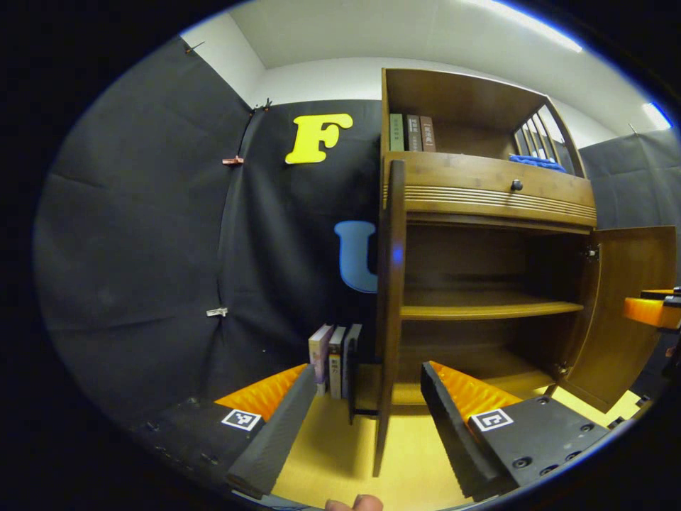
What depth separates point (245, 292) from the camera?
36.29 inches

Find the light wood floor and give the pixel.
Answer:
(342, 454)

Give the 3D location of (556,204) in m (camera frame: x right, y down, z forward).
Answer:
(0.481, -0.137, 0.325)

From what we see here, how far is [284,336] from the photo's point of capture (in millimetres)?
926

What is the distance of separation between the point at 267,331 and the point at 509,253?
3.503 ft

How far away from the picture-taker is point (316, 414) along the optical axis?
1.675 ft

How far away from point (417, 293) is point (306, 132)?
2.995 ft

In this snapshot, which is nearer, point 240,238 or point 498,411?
point 498,411

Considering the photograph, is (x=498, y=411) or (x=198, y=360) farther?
(x=198, y=360)

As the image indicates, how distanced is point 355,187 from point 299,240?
0.330m

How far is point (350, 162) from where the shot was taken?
87.7cm

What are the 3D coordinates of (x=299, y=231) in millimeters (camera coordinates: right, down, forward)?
(-170, -112, 909)

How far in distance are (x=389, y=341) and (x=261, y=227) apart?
0.872 metres

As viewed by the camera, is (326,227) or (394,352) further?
(326,227)

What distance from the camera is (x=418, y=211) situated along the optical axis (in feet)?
1.364

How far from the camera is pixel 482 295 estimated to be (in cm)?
57.8

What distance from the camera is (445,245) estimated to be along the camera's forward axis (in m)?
0.737

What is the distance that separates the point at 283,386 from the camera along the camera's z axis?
0.110 m
